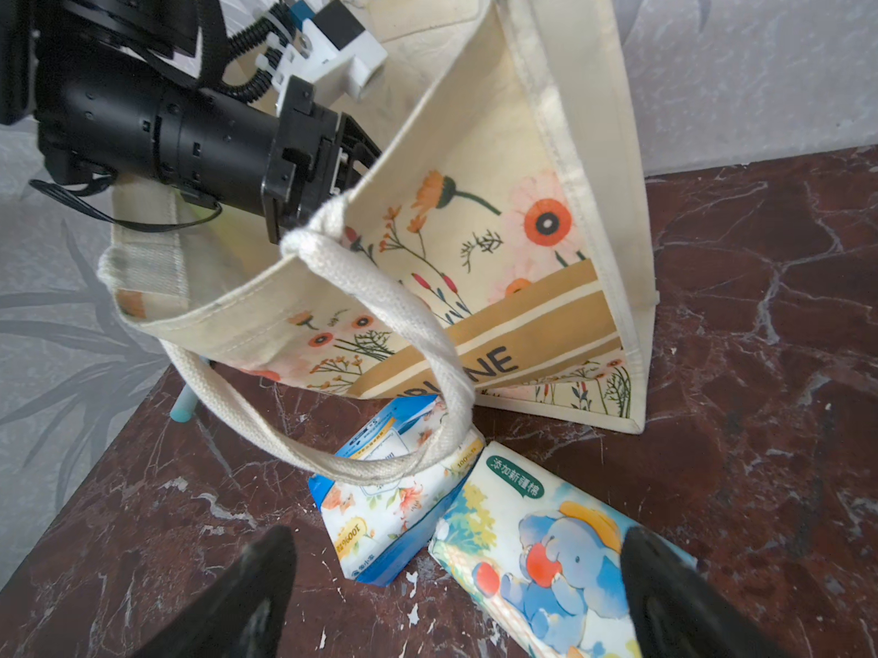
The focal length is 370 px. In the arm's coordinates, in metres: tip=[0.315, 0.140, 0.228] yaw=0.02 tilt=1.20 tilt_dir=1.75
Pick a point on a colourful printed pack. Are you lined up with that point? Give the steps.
Colourful printed pack: pixel (527, 540)
Going straight down, the gripper lands at: (564, 613)
Error right in the picture: about -0.016 m
Error up in the picture: about 0.035 m
Picture right, in the arm's axes = (cos(yaw), sin(yaw)) = (cos(0.02), sin(0.02)) = (1.000, 0.020)
Picture up, in the arm's axes = (-sin(yaw), cos(yaw)) = (-0.020, 1.000)
Move = error right * picture right + error up * picture up = -0.016 * (1.000, 0.020) + 0.035 * (-0.020, 1.000) = (-0.017, 0.035) m
Goal = tip + move = (0.315, 0.140) + (-0.017, 0.035) = (0.298, 0.175) m
Distance to move = sqrt((-0.017)^2 + 0.035^2) = 0.039 m
Lined up (within 0.02 m)? 0.039 >= 0.02, so no
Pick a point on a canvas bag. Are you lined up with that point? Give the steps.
Canvas bag: pixel (494, 220)
Going straight down, the gripper lands at: (564, 613)
Error right in the picture: about 0.016 m, ignoring height (the point only appears left of the landing spot because of the viewpoint)
Error up in the picture: about 0.133 m
Picture right, in the arm's axes = (cos(yaw), sin(yaw)) = (cos(0.02), sin(0.02)) = (1.000, 0.020)
Picture up, in the arm's axes = (-sin(yaw), cos(yaw)) = (-0.020, 1.000)
Move = error right * picture right + error up * picture up = 0.016 * (1.000, 0.020) + 0.133 * (-0.020, 1.000) = (0.013, 0.133) m
Goal = tip + move = (0.315, 0.140) + (0.013, 0.133) = (0.328, 0.273) m
Distance to move = sqrt(0.013^2 + 0.133^2) = 0.134 m
Lined up (within 0.02 m)? 0.134 >= 0.02, so no
